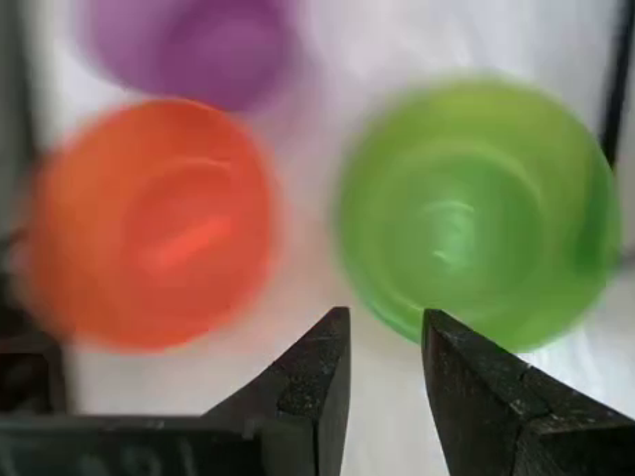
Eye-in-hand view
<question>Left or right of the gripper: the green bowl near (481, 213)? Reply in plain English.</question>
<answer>Easy: right.</answer>
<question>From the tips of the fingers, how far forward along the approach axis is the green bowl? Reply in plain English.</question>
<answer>About 137 mm along the axis.</answer>
